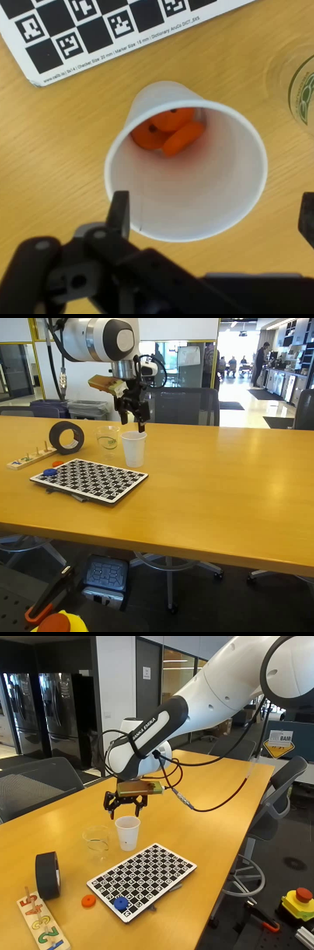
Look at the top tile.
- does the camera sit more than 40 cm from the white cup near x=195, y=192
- No.
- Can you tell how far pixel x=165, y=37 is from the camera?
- ~24.3 cm.
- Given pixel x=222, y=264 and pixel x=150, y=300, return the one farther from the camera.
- Pixel x=222, y=264.
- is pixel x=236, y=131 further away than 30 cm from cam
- No.
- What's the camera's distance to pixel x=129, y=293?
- ~9.4 cm.
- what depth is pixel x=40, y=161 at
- ~28.0 cm.
